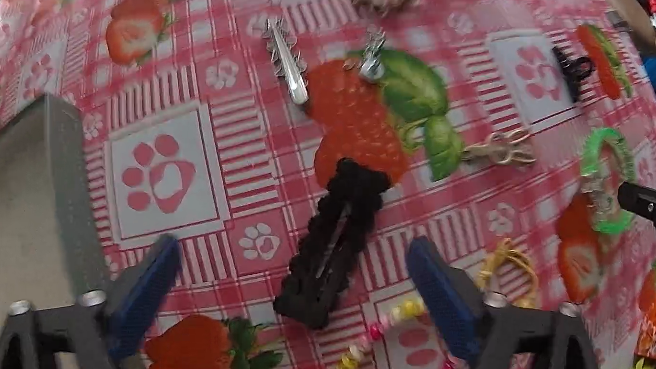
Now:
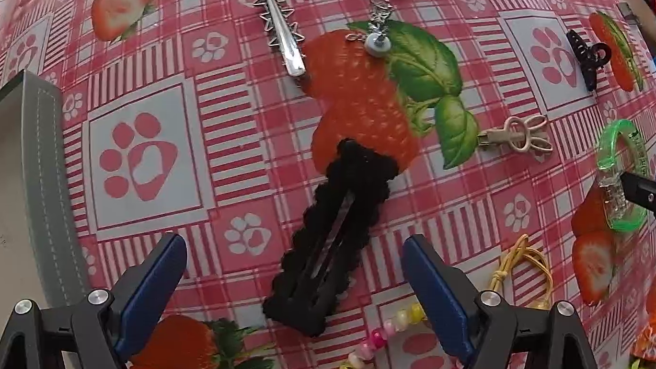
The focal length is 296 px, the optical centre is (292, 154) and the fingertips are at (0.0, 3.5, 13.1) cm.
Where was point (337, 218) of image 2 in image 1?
[337, 226]
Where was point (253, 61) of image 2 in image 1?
[261, 88]
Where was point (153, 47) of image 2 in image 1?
[169, 73]
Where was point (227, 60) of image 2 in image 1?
[238, 87]
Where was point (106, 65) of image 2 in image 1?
[124, 90]
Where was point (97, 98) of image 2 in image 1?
[117, 119]
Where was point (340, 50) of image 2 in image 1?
[338, 78]
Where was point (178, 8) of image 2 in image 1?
[190, 37]
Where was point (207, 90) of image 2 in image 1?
[221, 115]
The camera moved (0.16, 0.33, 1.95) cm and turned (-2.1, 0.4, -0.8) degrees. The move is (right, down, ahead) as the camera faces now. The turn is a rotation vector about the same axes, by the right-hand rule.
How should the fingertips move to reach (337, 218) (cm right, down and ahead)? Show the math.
Match in image 1: (337, 226)
Lens distortion: small
Without the rotation = (337, 226) rotated by (2.1, -0.4, 0.8) degrees = (334, 215)
Shift in x = 334 − 337 = -3 px, too small to triangulate
Depth ≈ 12.0 cm
Right of the camera = (x − centre x) × depth / focal length = (337 − 292) × 12.0 / 296 = 1.8 cm
Down from the camera = (y − centre y) × depth / focal length = (218 − 154) × 12.0 / 296 = 2.6 cm
Offset = (right, down, depth) − fingertips = (1.8, 2.6, 12.0) − (0.0, 3.5, 13.1) = (1.8, -0.9, -1.1) cm
Is that point where the fingertips would close? maybe
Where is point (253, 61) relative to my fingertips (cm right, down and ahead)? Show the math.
Match in image 1: (261, 88)
Lens distortion: too large to triangulate
Depth ≈ 14.1 cm
Right of the camera ≈ -2.0 cm
Down from the camera ≈ -4.7 cm
Offset = (right, down, depth) − fingertips = (-2.0, -4.7, 14.1) − (0.0, 3.5, 13.1) = (-2.0, -8.2, 1.0) cm
Is that point where the fingertips would close? no
